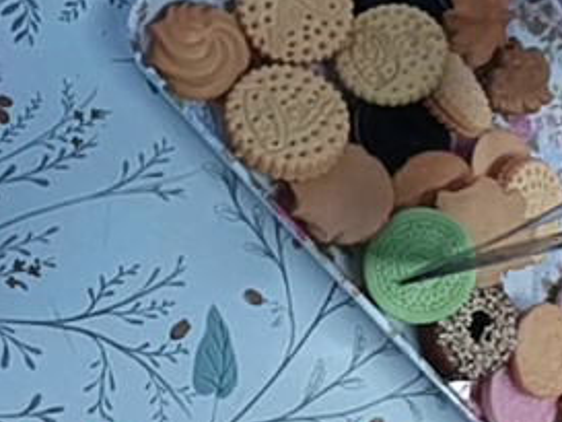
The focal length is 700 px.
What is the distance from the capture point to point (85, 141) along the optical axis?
0.805 feet

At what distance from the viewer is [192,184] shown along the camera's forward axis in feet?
0.851

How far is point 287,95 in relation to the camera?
26.5 centimetres

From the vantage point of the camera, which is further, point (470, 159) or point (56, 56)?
point (470, 159)

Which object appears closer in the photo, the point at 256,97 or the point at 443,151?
the point at 256,97

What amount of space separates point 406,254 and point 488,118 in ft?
0.268

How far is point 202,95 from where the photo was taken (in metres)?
0.259

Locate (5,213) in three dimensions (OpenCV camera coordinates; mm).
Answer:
(-94, 2, 227)

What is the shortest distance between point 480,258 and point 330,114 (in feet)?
0.259

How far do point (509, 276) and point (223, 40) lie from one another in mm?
167

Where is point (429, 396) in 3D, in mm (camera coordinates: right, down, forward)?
(62, 77, 282)

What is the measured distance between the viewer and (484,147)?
0.306 m

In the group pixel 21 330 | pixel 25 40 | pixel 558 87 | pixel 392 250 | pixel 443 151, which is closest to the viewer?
pixel 21 330

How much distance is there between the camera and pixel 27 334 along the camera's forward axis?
8.71 inches

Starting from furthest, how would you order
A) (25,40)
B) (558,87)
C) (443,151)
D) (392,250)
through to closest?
1. (558,87)
2. (443,151)
3. (392,250)
4. (25,40)

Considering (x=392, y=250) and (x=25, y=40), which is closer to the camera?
(x=25, y=40)

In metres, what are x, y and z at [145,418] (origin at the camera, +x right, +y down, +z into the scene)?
(-0.045, 0.072, 0.232)

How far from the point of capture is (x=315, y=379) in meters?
0.262

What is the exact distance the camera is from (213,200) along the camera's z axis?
261 mm

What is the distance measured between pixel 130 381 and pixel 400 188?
0.125 meters

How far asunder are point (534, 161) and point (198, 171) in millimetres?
151

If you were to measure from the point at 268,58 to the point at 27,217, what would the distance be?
4.48 inches

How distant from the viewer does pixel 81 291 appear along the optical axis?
0.233 m
